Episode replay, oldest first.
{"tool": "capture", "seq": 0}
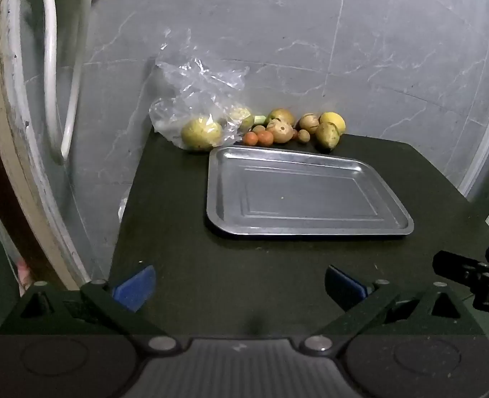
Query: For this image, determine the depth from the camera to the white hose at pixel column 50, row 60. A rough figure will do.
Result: 10 inches
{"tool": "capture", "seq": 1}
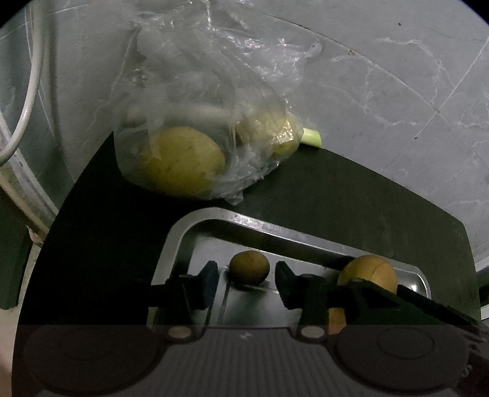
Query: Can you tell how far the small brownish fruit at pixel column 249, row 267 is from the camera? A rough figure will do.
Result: 6 inches
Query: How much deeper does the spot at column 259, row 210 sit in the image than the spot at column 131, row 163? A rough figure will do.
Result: 2 inches
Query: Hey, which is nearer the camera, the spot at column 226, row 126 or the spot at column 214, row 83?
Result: the spot at column 214, row 83
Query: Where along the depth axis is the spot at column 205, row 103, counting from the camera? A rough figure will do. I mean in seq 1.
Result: 6 inches
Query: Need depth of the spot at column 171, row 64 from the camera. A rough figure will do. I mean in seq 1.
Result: 5 inches
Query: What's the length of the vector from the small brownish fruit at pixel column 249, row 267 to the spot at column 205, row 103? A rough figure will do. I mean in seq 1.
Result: 5 inches
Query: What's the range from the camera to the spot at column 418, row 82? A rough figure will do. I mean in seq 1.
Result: 7 inches
